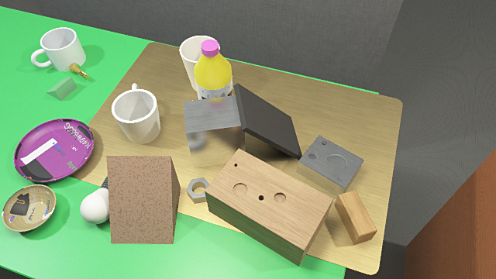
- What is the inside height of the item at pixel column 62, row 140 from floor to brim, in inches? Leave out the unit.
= 0.5
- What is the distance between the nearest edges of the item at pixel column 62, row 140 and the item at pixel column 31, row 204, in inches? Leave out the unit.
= 0.3
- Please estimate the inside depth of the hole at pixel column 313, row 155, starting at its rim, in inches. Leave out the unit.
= 0.4
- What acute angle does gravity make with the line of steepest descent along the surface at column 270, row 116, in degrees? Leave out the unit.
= 42
